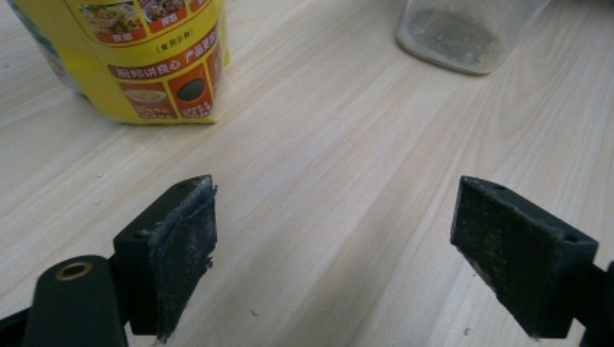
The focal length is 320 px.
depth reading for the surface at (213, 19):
122 millimetres.
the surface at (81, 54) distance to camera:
103 millimetres.
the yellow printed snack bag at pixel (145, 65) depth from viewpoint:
110 millimetres.
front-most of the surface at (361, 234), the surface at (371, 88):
The surface at (361, 234).
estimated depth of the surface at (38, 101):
155 millimetres.
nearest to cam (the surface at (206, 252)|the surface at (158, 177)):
The surface at (206, 252).
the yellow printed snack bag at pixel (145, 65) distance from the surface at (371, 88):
123 millimetres.
